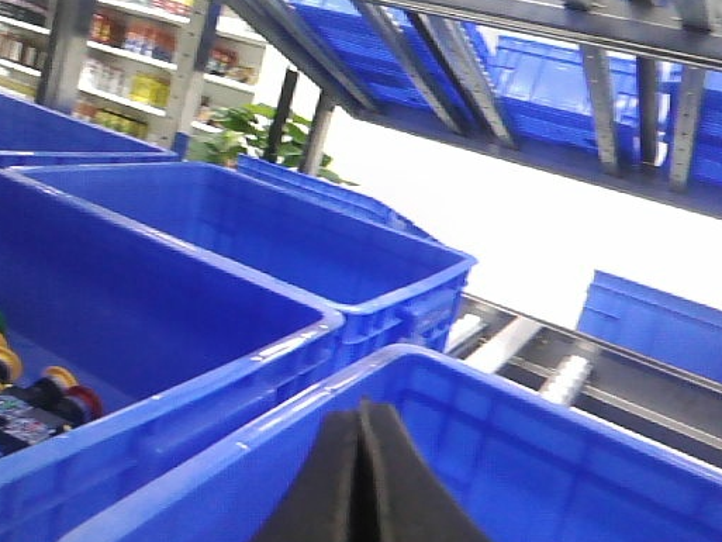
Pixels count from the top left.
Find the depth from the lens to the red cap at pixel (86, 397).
The camera is 573 millimeters from the red cap at pixel (86, 397).
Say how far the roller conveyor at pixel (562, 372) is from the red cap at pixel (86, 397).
Best guess: 683 millimeters.
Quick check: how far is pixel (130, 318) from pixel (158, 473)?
Just about 276 millimeters.
